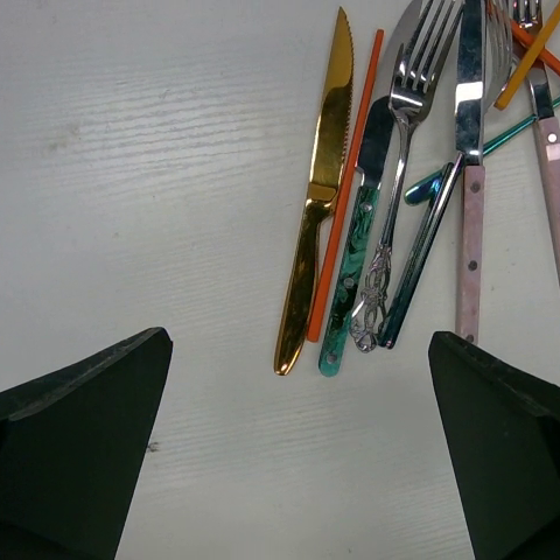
Prompt: Cutting away the image from the top down, is the silver fork @ 401,165 gone before the teal-handled knife @ 356,263?
Options: yes | no
Response: yes

Prompt: If someone pokes the left side of the gold knife @ 315,223 from the camera's perspective, does it slide farther or closer with respect to the pink-handled knife @ 469,245?
Options: farther | closer
Response: closer

Prompt: In which direction, rightward or leftward from the camera, would a sideways sweep of the silver fork @ 401,165 bring it into contact with the gold knife @ 315,223?
Options: leftward | rightward
Response: leftward

Prompt: Treating the picture as a map oriented with north at the top, which is further south: the teal-handled knife @ 356,263 or the silver fork @ 401,165?
Options: the teal-handled knife | the silver fork
Response: the teal-handled knife

Prompt: If a spotlight crossed the photo starting at the left edge, would it light the silver fork @ 401,165 after or before lighting the centre?
Options: before | after
Response: after

